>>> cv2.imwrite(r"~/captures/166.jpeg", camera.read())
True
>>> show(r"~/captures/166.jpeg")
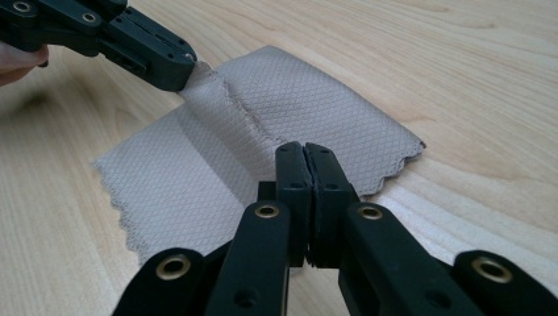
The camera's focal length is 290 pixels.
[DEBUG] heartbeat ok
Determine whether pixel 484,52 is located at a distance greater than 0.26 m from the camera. No
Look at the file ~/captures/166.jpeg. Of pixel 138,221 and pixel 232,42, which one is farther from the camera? pixel 232,42
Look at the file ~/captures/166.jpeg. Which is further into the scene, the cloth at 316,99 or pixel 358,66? pixel 358,66
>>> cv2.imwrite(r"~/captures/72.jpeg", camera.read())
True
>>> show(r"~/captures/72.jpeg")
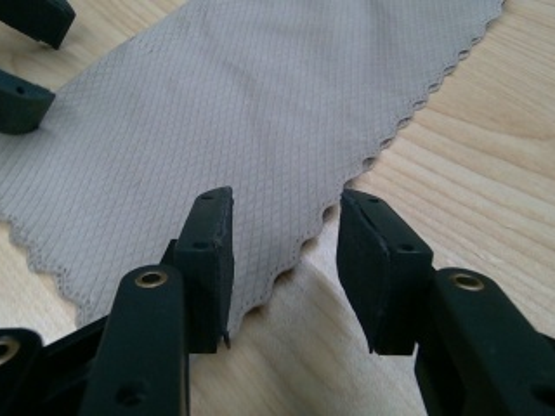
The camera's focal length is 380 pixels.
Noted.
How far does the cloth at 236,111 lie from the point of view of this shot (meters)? 0.154
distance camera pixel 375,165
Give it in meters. 0.144
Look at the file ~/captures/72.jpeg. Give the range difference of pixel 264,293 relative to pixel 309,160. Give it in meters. -0.027
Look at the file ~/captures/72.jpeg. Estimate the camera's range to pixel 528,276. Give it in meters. 0.123
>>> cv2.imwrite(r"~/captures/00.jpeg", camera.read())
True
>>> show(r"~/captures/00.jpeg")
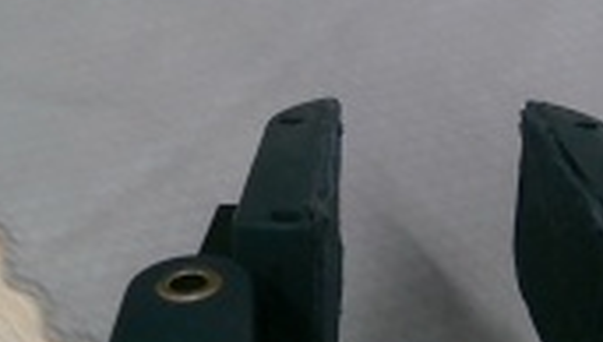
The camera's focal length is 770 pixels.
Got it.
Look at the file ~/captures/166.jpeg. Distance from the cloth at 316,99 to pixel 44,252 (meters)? 0.163
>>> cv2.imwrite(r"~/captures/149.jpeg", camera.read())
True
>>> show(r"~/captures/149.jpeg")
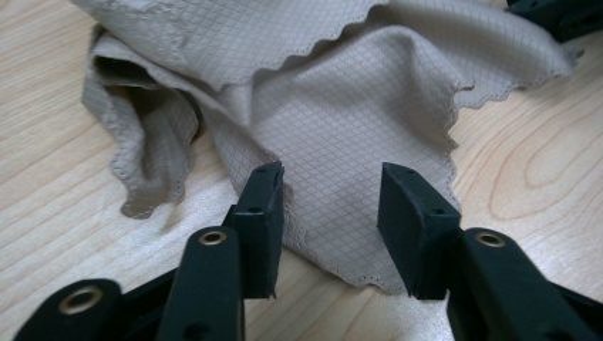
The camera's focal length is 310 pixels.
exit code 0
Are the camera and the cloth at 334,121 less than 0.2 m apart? Yes
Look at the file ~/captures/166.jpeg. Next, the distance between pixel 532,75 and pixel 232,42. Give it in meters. 0.196
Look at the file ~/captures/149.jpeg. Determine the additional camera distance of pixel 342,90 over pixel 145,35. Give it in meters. 0.027
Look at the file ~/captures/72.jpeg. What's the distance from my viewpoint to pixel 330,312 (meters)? 0.115
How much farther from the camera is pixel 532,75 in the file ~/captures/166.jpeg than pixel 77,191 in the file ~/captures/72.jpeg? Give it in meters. 0.030
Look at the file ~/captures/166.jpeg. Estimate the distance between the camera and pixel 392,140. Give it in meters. 0.134
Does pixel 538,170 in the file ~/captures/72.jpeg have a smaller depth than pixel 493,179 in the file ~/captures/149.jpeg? No
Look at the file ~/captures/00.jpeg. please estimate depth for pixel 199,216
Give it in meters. 0.134
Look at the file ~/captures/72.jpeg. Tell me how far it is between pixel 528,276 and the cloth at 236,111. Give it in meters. 0.118
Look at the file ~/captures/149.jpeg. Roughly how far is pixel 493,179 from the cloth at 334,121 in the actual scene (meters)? 0.068
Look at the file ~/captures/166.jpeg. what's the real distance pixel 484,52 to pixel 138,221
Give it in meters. 0.228
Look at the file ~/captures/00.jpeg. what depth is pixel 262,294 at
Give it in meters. 0.074
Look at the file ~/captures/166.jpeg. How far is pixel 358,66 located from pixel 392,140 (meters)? 0.074
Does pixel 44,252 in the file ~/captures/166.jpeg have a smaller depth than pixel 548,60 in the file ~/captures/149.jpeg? No
